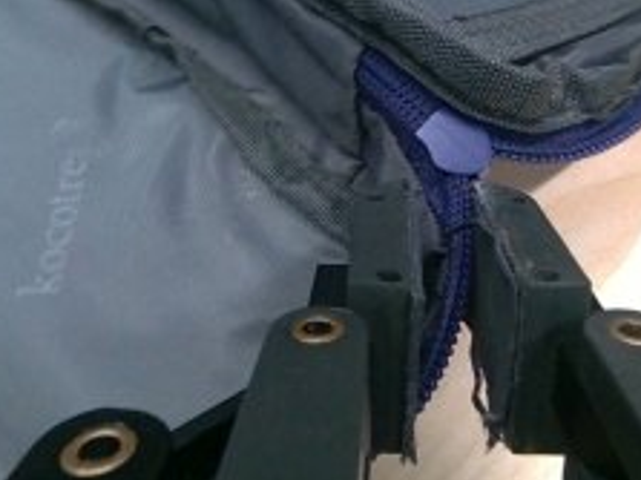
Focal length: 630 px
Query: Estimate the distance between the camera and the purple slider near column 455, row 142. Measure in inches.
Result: 4.1
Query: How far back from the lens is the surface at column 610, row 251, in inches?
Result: 5.4
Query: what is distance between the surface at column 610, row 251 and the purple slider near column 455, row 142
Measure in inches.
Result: 2.3
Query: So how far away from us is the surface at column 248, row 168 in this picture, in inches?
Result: 5.4
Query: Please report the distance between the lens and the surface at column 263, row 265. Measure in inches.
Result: 4.8
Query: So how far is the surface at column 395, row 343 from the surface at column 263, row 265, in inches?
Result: 1.9
